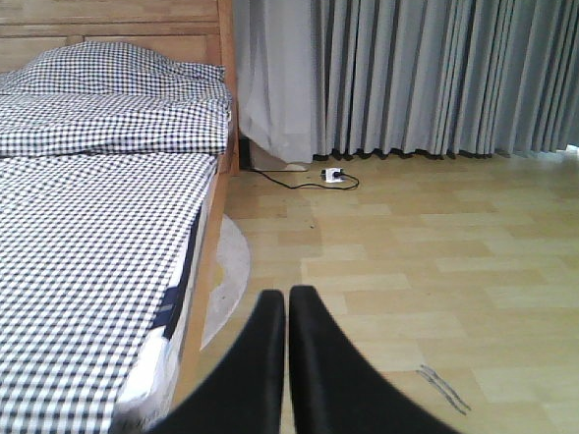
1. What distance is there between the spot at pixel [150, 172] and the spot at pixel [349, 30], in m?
Around 1.62 metres.
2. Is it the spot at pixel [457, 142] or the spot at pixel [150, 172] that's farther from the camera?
The spot at pixel [457, 142].
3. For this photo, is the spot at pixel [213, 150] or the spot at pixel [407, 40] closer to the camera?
The spot at pixel [213, 150].
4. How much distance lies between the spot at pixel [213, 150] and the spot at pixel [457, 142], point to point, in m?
Around 1.79 metres.
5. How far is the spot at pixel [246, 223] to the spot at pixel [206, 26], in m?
Around 0.98 metres.
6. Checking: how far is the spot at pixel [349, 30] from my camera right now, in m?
Around 2.56 metres.
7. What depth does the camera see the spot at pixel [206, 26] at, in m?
Around 2.32 metres.
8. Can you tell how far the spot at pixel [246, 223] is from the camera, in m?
Around 2.19 metres.
